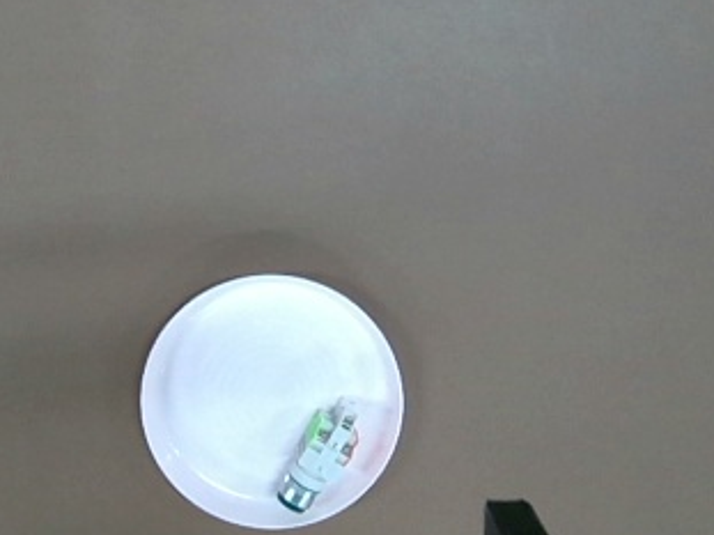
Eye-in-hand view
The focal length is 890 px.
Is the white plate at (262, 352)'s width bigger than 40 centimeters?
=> no
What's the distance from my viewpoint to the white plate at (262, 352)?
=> I'd estimate 63.3 centimeters.
